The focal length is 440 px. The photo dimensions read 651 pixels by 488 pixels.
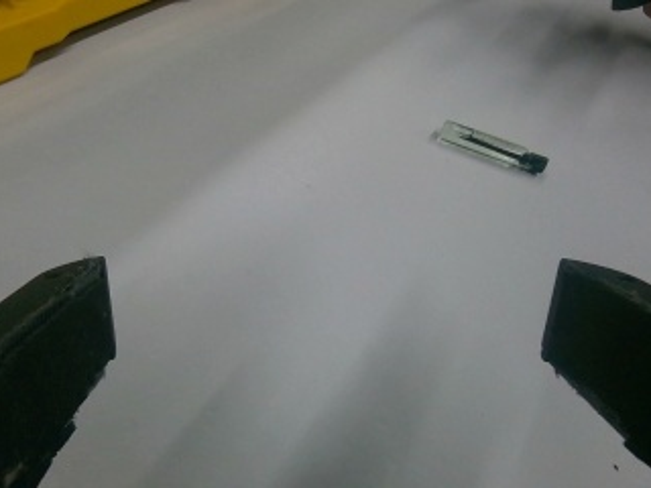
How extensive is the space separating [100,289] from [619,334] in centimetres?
9.0

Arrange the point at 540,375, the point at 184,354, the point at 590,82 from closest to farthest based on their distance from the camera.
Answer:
the point at 184,354 → the point at 540,375 → the point at 590,82

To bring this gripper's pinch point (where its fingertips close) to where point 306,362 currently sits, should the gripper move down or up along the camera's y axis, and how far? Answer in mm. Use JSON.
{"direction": "down", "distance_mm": 31}

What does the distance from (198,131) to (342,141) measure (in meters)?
0.069

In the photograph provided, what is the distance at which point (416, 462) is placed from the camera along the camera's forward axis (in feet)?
0.432

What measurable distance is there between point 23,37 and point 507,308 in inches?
9.55

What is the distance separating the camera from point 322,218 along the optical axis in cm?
18.3

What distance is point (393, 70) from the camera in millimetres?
263

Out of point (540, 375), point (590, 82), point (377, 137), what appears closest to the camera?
point (540, 375)

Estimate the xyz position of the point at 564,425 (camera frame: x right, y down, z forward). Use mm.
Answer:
(76, 59, 148)

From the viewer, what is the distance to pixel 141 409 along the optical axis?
0.124 metres

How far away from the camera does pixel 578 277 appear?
3.24 inches

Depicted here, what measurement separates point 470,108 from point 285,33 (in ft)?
0.389

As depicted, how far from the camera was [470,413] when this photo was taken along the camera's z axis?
0.473ft

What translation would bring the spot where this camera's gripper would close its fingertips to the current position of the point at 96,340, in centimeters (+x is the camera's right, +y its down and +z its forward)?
(-4.2, 1.0, -3.7)

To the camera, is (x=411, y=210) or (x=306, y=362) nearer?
(x=306, y=362)

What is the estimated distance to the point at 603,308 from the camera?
3.08 inches

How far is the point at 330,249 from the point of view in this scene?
0.174m

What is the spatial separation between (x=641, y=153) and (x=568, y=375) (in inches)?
8.83

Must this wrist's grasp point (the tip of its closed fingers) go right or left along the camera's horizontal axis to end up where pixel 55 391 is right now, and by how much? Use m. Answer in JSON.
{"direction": "left", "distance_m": 0.043}

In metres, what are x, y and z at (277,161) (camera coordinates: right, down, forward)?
(-0.022, -0.037, 0.198)

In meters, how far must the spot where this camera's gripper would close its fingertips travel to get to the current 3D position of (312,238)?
0.062

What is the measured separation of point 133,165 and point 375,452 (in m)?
0.143

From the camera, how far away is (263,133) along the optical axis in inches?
8.19

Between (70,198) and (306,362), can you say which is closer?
(306,362)

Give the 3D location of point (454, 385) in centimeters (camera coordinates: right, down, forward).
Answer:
(4.2, 4.7, 14.9)

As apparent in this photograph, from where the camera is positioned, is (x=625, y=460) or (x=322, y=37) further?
(x=322, y=37)
